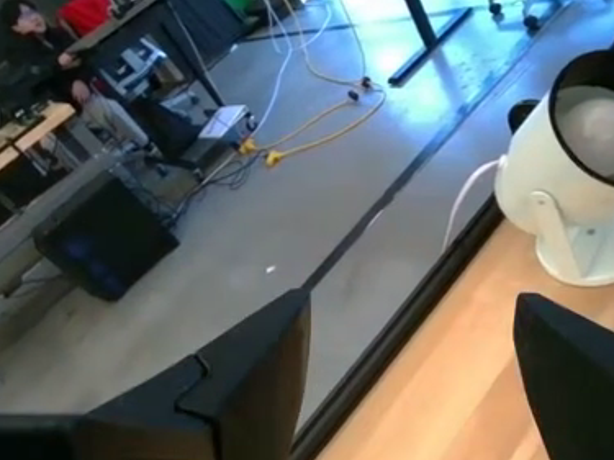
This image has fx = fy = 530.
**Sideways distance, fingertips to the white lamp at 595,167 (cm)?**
Right by 15.9cm.

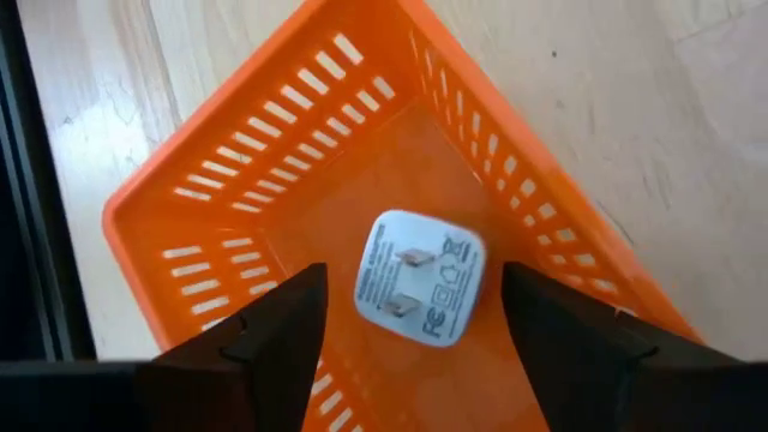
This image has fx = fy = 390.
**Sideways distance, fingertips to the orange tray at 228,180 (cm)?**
Left by 6.3cm.

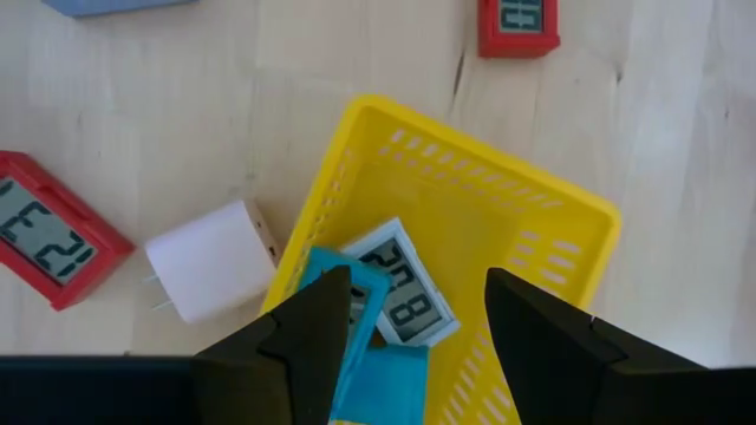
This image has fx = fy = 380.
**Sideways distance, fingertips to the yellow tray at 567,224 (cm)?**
Right by 6.9cm.

